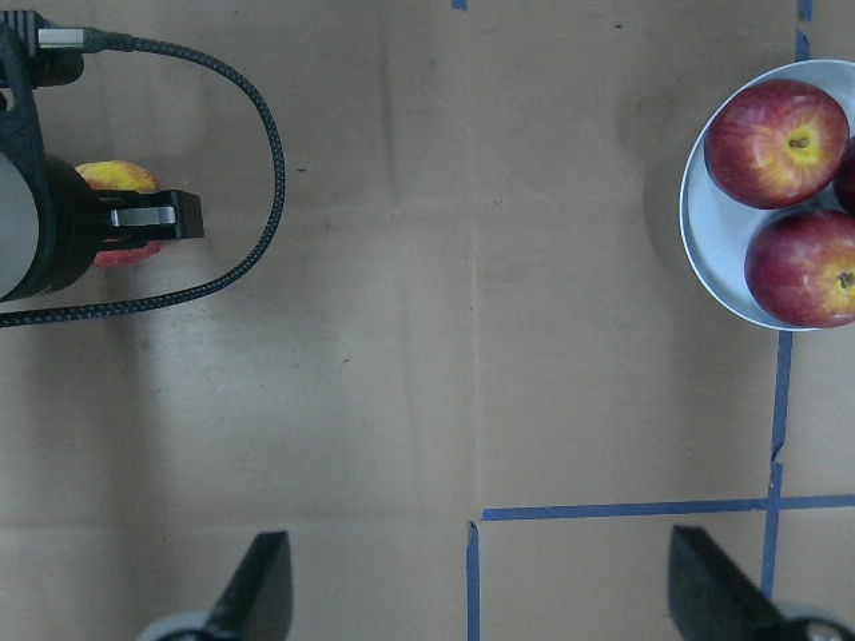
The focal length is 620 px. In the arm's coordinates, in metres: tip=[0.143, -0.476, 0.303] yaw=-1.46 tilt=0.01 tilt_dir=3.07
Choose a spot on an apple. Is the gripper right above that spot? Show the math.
Apple: at (776, 140)
Where the gripper would land: (448, 351)
Offset right in the image ≈ 0.195 m
Offset up in the image ≈ 0.134 m
Image right, in the arm's axes = (cos(yaw), sin(yaw)) = (cos(-1.46), sin(-1.46)) = (0.111, -0.994)
Image up, in the arm's axes = (-sin(yaw), cos(yaw)) = (0.994, 0.111)
Move = offset right · image right + offset up · image up = 0.195 · (0.111, -0.994) + 0.134 · (0.994, 0.111) = (0.155, -0.179) m
New position = tip + move = (0.143, -0.476) + (0.155, -0.179) = (0.298, -0.655) m
Length of the move = √(0.155² + (-0.179)²) = 0.237 m
Lined up (within 0.02 m)? 0.237 ≥ 0.02, so no
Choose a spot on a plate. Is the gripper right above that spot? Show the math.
Plate: at (719, 226)
Where the gripper would land: (448, 351)
Offset right in the image ≈ 0.193 m
Offset up in the image ≈ 0.087 m
Image right, in the arm's axes = (cos(yaw), sin(yaw)) = (cos(-1.46), sin(-1.46)) = (0.111, -0.994)
Image up, in the arm's axes = (-sin(yaw), cos(yaw)) = (0.994, 0.111)
Move = offset right · image right + offset up · image up = 0.193 · (0.111, -0.994) + 0.087 · (0.994, 0.111) = (0.108, -0.182) m
New position = tip + move = (0.143, -0.476) + (0.108, -0.182) = (0.251, -0.658) m
Length of the move = √(0.108² + (-0.182)²) = 0.212 m
Lined up (within 0.02 m)? 0.212 ≥ 0.02, so no
